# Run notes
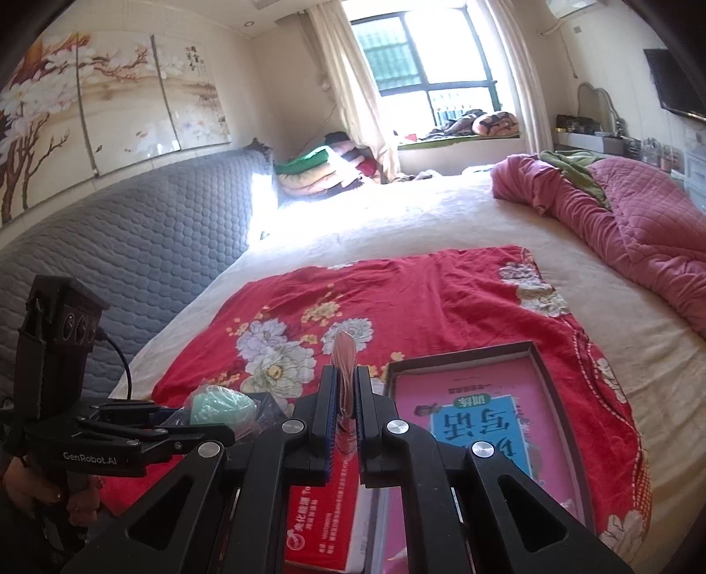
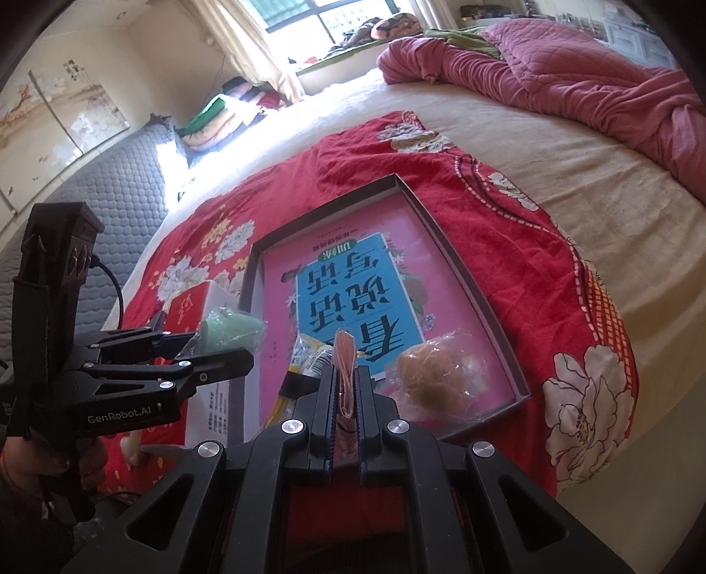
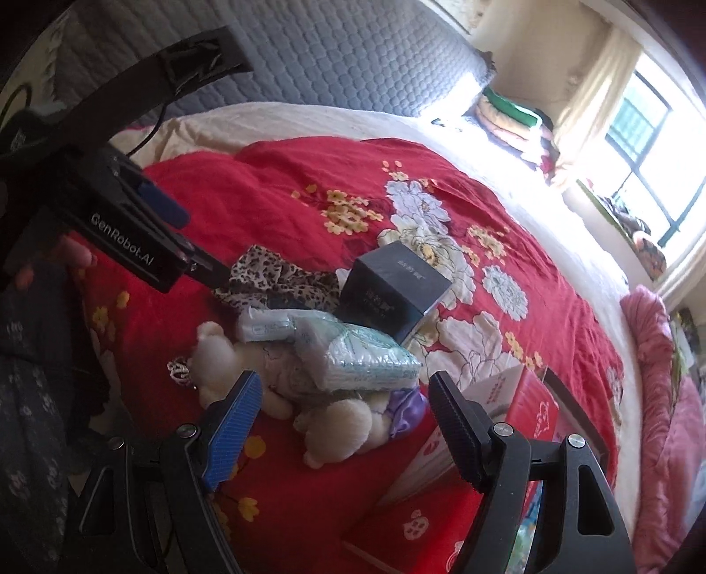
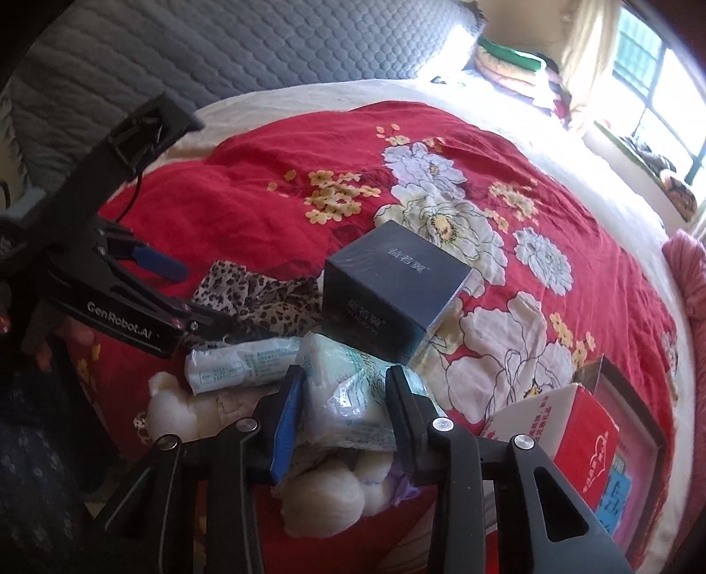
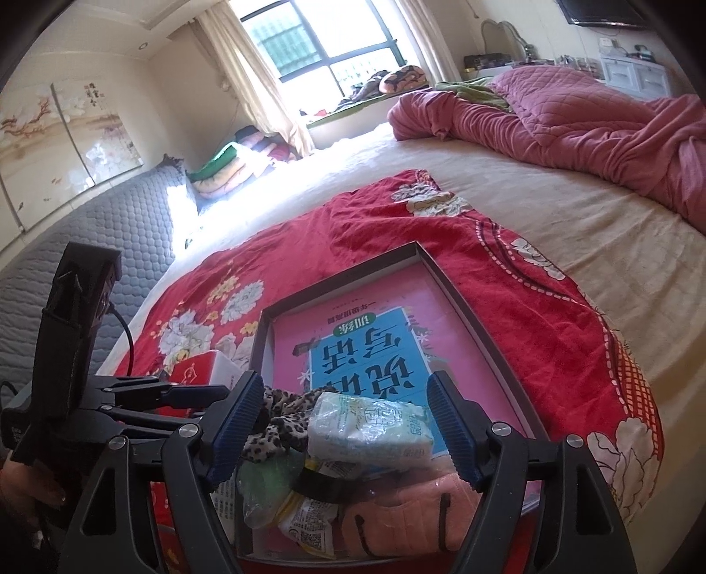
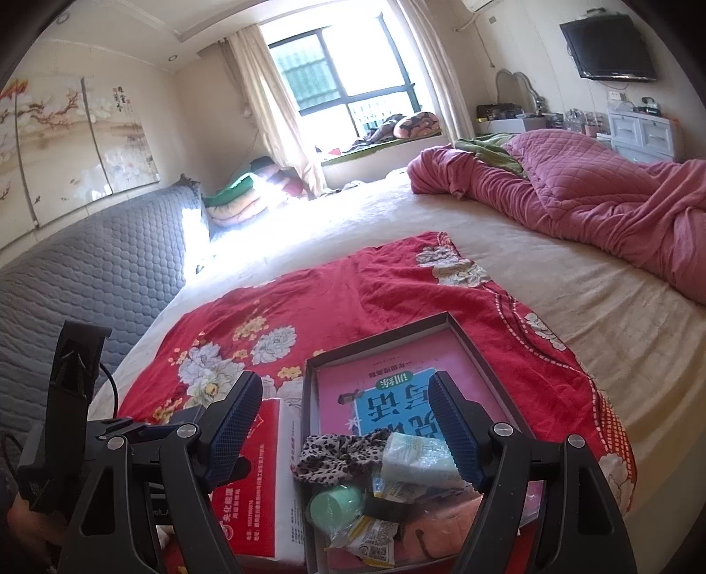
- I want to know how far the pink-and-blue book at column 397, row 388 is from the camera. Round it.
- 1 ft
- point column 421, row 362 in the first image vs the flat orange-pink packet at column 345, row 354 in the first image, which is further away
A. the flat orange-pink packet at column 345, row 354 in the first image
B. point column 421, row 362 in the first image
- B.
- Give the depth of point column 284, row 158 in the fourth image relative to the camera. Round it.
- 1 ft
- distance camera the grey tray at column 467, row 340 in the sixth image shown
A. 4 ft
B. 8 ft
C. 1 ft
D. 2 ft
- C.
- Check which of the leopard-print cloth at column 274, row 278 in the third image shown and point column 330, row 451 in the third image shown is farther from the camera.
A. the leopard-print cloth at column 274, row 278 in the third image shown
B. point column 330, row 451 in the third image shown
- A.
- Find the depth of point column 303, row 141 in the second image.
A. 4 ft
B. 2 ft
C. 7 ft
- B.
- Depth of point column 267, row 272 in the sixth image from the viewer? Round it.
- 3 ft
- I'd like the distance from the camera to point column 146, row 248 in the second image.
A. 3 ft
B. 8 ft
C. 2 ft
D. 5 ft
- A.
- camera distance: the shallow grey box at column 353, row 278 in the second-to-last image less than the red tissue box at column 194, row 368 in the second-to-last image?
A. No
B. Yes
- A.
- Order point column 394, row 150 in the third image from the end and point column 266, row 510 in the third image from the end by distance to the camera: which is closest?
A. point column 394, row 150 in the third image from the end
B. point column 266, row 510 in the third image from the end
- B.
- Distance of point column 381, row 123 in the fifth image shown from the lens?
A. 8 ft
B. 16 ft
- A.
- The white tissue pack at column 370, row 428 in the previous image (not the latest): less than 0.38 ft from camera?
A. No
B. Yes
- A.
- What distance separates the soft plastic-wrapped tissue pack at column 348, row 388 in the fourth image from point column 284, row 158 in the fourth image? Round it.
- 1 ft
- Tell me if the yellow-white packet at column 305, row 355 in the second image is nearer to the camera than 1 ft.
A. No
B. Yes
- B.
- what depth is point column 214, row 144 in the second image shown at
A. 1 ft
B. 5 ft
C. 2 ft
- B.
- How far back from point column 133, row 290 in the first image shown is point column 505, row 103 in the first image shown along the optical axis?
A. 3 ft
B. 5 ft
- B.
